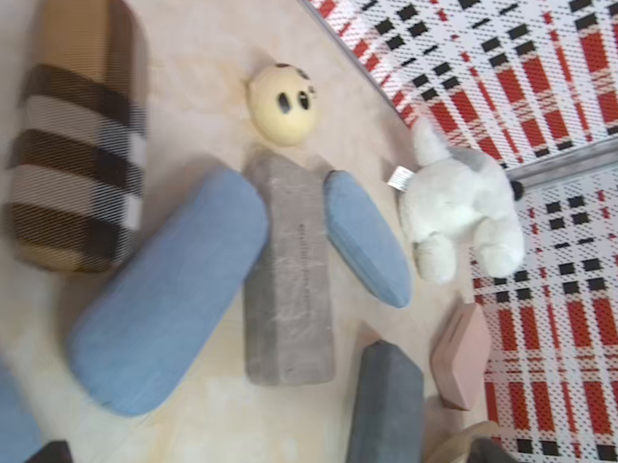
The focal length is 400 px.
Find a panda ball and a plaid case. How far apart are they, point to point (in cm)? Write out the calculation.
Panda ball: pixel (282, 95), depth ≈ 33.3 cm
Plaid case: pixel (72, 211), depth ≈ 18.2 cm
Offset across the image ≈ 14.1 cm
Depth offset = 33.3 - 18.2 = 15.1 cm
Straight-line distance = sqrt(offset across the image^2 + depth offset^2) = sqrt(14.1^2 + 15.1^2) = 20.7 cm
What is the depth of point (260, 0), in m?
0.41
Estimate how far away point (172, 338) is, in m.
0.21
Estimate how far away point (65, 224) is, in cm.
18.0
